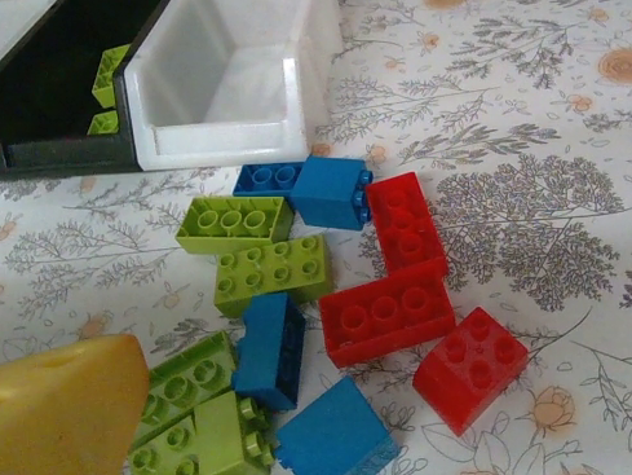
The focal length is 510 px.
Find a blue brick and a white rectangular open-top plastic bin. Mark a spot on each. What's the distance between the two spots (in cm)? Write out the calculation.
Blue brick: pixel (270, 350), depth ≈ 23.7 cm
White rectangular open-top plastic bin: pixel (226, 74), depth ≈ 44.5 cm
Difference in the image plane ≈ 18.9 cm
Depth difference = 44.5 − 23.7 = 20.8 cm
Total distance = √(difference in the image plane² + depth difference²) = √(18.9² + 20.8²) = 28.1 cm
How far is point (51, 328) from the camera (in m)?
0.30
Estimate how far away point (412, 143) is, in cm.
35.5
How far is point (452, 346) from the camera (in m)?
0.24
